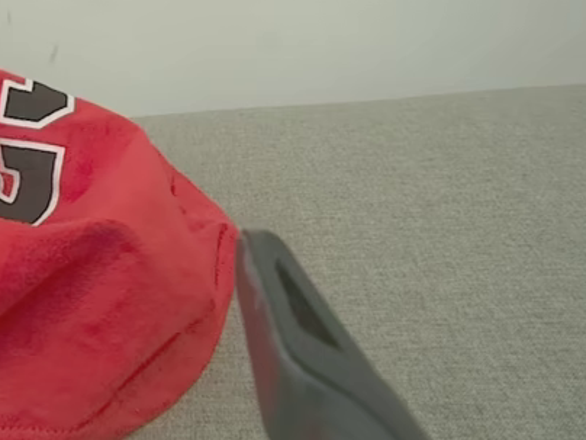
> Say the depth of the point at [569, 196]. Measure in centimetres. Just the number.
35.3
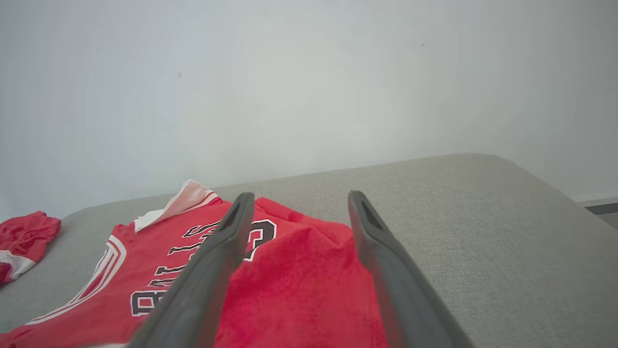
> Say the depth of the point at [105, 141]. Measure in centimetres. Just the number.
67.3
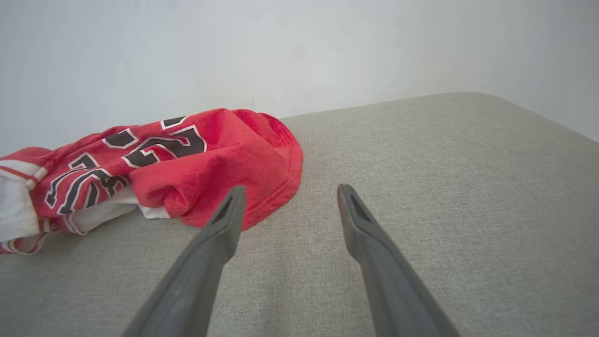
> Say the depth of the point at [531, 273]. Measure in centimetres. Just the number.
14.2
